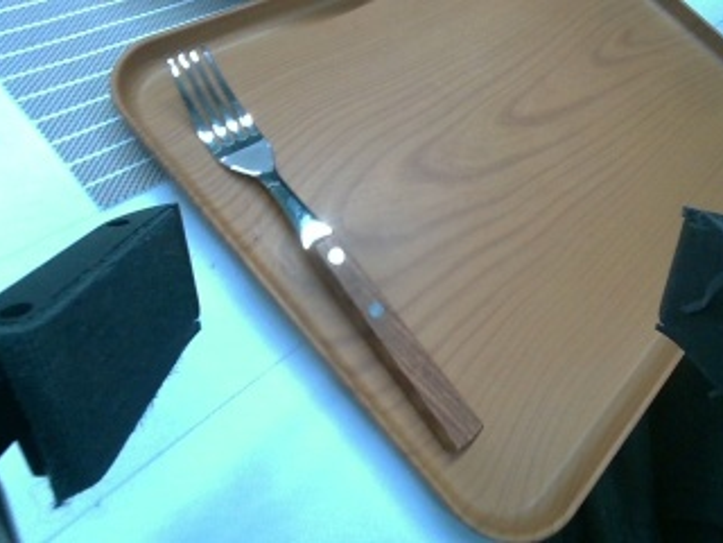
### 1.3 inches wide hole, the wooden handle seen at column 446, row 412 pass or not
yes

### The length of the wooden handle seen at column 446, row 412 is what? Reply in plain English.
4.0 inches end to end.

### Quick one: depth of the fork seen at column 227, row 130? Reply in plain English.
The depth is 8.6 inches.

